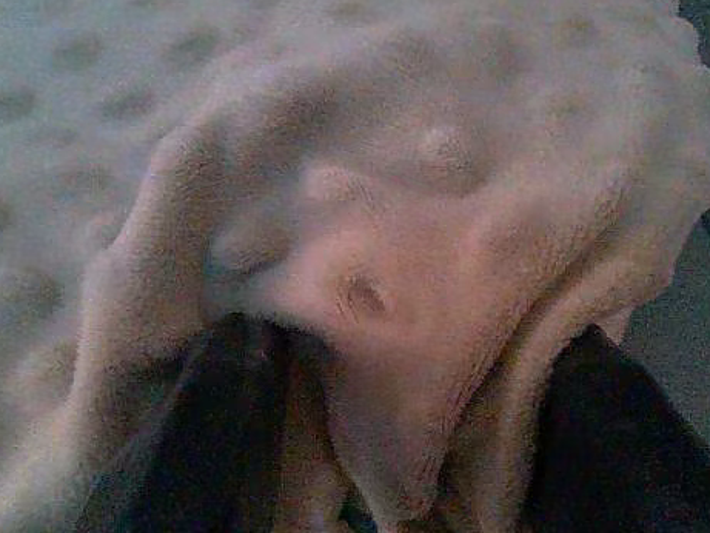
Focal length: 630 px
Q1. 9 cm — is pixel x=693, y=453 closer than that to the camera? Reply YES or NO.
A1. YES

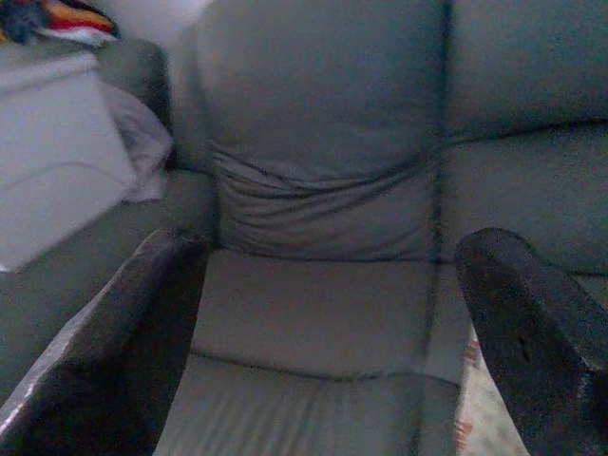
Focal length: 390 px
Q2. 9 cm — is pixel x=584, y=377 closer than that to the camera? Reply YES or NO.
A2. YES

